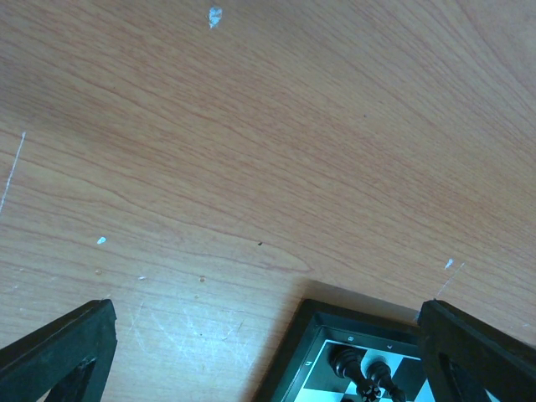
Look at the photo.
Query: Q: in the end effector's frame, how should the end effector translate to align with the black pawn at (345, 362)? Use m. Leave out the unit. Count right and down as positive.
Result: [+0.044, +0.086]
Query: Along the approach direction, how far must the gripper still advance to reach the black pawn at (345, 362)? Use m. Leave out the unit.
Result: 0.056
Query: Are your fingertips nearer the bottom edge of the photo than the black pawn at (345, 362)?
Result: no
